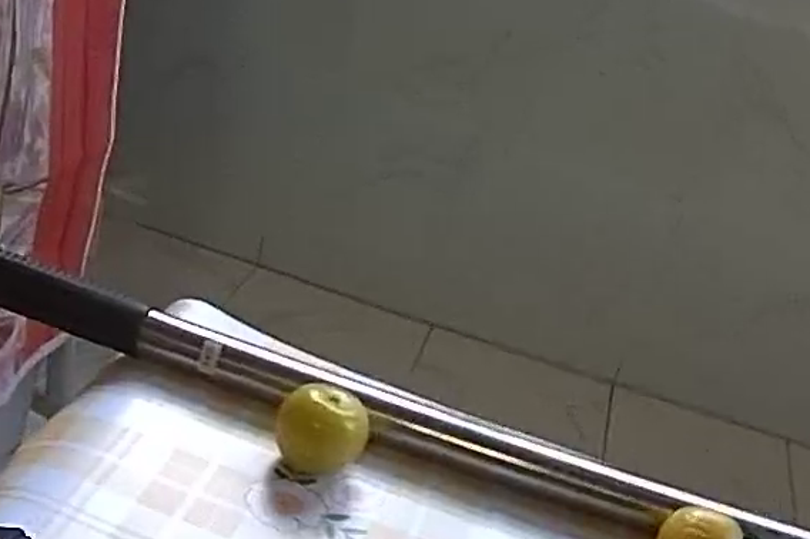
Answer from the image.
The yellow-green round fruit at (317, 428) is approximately 46 millimetres in width.
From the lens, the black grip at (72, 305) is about 585 millimetres away.
